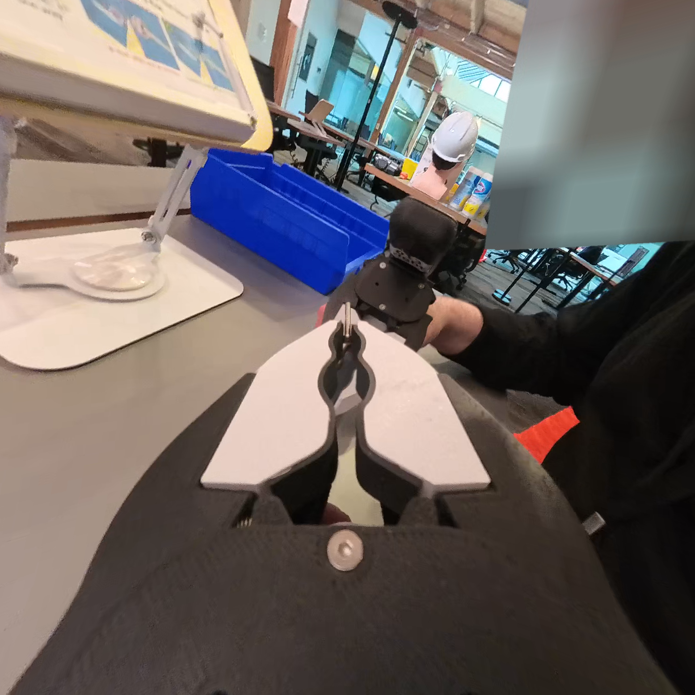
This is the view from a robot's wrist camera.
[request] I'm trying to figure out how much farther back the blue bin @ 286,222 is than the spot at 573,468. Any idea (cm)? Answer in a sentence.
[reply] The extra depth of the blue bin @ 286,222 over the spot at 573,468 is 15.2 cm.
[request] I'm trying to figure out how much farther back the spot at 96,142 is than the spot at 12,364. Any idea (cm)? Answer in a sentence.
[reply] The extra depth of the spot at 96,142 over the spot at 12,364 is 213.9 cm.
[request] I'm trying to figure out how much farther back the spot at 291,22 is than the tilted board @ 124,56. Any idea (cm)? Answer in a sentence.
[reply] The extra depth of the spot at 291,22 over the tilted board @ 124,56 is 302.8 cm.
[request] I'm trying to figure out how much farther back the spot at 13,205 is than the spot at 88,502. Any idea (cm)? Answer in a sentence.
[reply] The extra depth of the spot at 13,205 over the spot at 88,502 is 16.0 cm.
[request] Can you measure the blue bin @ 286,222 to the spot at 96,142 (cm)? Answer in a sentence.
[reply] Measured point to point, the blue bin @ 286,222 and the spot at 96,142 are 309.6 cm apart.
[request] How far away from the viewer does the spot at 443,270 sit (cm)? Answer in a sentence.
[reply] The spot at 443,270 appears at a camera distance of 239.2 cm.
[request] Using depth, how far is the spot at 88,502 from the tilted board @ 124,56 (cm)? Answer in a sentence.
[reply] The real-world distance between the spot at 88,502 and the tilted board @ 124,56 is approximately 28.3 cm.
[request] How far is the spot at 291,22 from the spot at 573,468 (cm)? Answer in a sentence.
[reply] The distance of the spot at 291,22 from the spot at 573,468 is about 480.9 cm.
